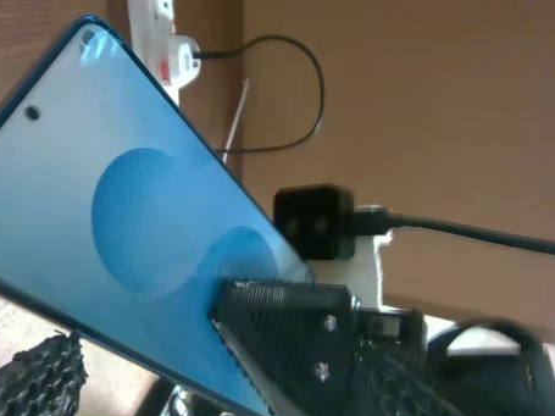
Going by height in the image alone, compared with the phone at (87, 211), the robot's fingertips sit lower.
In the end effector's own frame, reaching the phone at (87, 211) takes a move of 0.035m to the left, 0.030m up and 0.021m forward.
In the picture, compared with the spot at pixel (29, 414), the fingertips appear higher.
